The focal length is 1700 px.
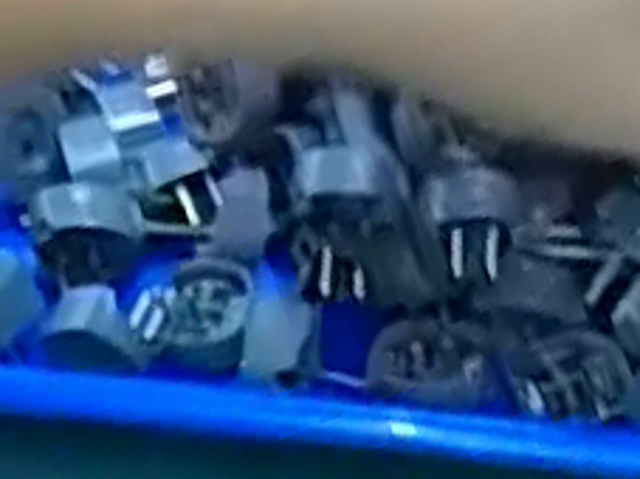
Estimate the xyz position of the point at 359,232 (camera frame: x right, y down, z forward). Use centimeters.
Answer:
(1.0, -0.2, 41.5)

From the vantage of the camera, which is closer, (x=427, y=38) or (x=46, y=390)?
(x=427, y=38)

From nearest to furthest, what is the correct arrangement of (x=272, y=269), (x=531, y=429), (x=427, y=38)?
(x=427, y=38) → (x=531, y=429) → (x=272, y=269)

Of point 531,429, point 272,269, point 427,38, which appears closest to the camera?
point 427,38

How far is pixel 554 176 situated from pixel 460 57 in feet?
0.35

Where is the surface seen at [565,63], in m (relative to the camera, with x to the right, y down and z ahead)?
(0.046, -0.033, 0.321)

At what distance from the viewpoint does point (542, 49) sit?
32.0cm

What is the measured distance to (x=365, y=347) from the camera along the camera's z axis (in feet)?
1.39

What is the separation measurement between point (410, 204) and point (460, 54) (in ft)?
0.29

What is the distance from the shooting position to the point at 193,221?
1.440ft

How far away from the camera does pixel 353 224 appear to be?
41.6 centimetres

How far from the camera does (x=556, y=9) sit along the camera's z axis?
313 millimetres

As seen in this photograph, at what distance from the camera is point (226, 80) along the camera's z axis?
0.44m

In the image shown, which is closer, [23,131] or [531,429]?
[531,429]

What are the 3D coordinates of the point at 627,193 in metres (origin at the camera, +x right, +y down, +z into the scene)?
(0.075, -0.011, 0.414)

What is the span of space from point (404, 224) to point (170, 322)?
6.4 cm

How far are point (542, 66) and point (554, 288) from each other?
0.372 feet

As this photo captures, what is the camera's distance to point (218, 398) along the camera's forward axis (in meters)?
0.40

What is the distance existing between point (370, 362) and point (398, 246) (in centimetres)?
3.1

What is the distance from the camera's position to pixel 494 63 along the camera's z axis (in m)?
0.32

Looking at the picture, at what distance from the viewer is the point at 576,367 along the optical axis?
41.5 centimetres

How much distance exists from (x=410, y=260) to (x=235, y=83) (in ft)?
0.22

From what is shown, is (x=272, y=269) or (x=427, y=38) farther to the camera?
(x=272, y=269)
